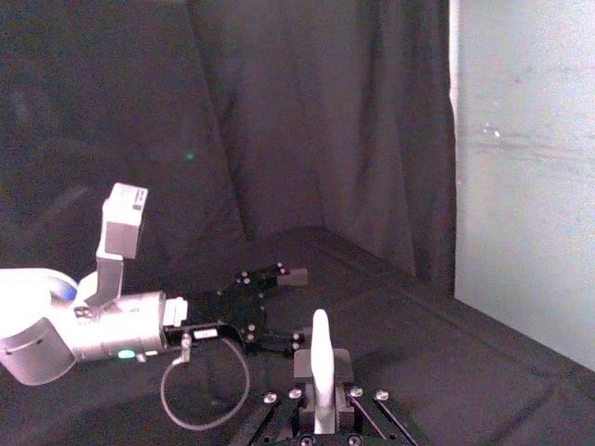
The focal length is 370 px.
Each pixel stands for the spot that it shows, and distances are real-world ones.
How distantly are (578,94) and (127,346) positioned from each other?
73.4cm

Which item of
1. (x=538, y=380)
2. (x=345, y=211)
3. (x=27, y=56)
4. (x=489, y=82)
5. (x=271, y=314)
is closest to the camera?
(x=538, y=380)

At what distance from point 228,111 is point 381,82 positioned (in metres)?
0.329

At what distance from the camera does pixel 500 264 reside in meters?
0.801

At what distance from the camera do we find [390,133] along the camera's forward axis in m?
0.815

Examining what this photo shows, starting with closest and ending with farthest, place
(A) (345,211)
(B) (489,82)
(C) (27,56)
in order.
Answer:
(C) (27,56), (B) (489,82), (A) (345,211)

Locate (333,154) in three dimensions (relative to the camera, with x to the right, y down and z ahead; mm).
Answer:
(82, -156, 831)

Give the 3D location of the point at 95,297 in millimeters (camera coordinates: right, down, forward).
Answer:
(-172, 63, 309)

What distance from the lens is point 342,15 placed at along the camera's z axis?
0.725 metres

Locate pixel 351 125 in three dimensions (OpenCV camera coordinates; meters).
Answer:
(0.121, -0.216, 0.808)

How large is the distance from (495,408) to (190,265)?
604 millimetres

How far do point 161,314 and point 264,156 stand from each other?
1.686 feet

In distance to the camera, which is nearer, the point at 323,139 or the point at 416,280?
the point at 416,280

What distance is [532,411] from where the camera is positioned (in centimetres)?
34.8

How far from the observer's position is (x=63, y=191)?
68.7 centimetres

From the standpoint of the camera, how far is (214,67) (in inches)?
27.83

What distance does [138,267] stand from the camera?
78.1 cm

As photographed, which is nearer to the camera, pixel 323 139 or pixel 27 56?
pixel 27 56

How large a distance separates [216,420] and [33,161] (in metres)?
0.571

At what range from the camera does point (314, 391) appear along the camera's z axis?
0.459 ft

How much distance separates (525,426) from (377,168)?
1.962 feet

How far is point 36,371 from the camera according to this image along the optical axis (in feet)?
1.058

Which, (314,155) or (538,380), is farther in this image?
(314,155)
